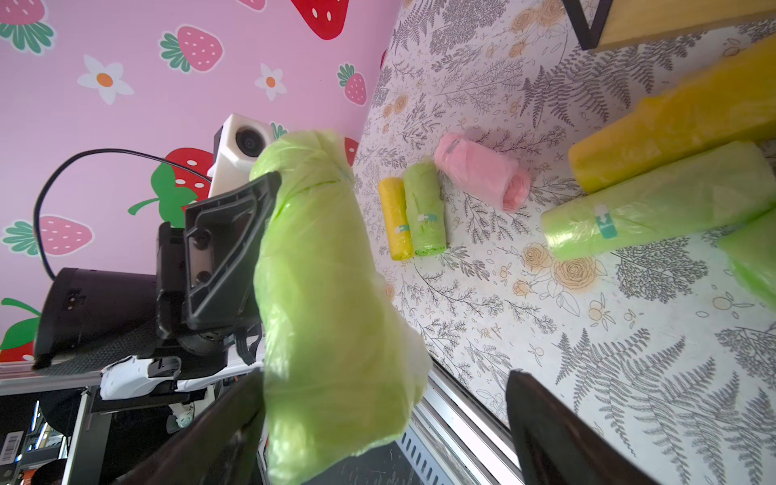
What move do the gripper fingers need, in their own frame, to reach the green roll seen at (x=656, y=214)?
Right: 0.217 m / up: 0.006 m / forward: 0.141 m
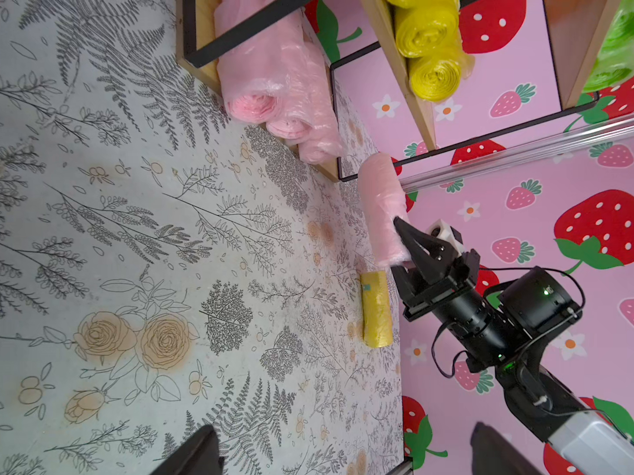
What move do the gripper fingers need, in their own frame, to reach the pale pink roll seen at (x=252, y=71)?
Left: 0.087 m / up: 0.119 m / forward: 0.245 m
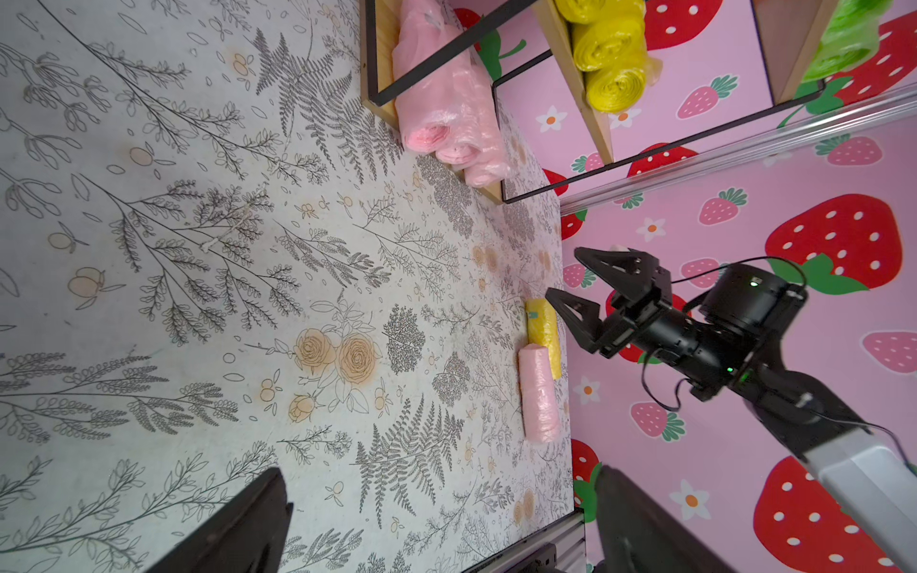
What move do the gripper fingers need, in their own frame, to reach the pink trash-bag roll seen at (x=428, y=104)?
Left: 0.018 m / up: 0.104 m / forward: 0.279 m
